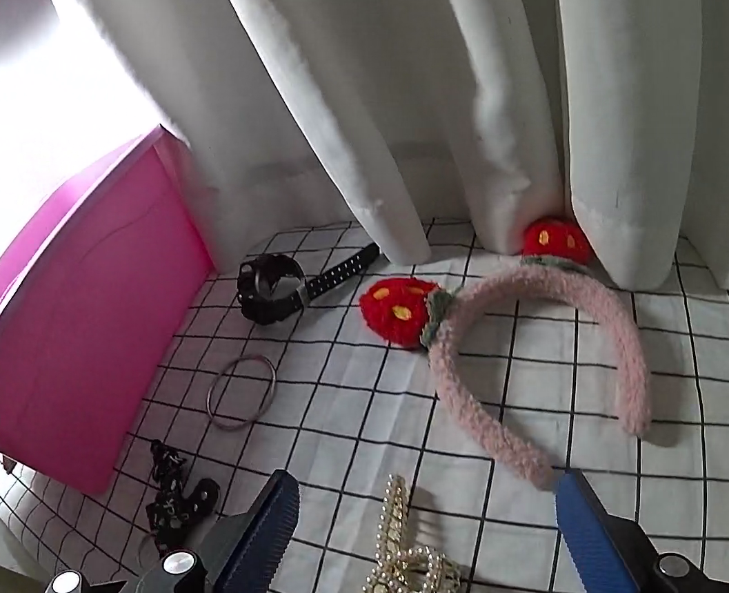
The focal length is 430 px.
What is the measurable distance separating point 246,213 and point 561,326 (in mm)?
349

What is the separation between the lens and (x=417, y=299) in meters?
0.300

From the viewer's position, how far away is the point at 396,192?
33.5 centimetres

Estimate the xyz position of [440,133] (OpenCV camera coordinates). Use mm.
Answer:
(62, -147, 355)

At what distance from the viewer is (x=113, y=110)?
1.322 feet

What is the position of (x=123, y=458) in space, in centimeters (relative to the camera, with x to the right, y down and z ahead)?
(-24.0, 14.1, 34.4)

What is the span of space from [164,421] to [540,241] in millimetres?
365

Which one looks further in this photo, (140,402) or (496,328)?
(140,402)

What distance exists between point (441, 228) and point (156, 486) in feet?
1.161

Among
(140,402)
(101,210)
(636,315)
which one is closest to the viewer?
(636,315)

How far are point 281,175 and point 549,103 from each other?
289mm

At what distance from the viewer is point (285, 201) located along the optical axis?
1.549ft

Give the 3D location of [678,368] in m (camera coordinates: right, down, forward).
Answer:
(0.219, 0.042, 0.237)

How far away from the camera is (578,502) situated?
8.7 centimetres

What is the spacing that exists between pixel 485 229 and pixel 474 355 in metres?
0.118

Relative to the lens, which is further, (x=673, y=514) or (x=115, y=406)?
(x=115, y=406)

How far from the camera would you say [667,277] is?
11.45 inches

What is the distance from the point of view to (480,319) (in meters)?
0.319

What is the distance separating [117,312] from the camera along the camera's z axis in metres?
0.354

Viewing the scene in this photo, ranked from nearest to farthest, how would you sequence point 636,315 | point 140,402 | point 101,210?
point 636,315, point 101,210, point 140,402

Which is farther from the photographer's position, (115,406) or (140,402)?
(140,402)

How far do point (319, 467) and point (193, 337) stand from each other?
22.3cm

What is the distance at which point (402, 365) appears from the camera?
31.2 centimetres
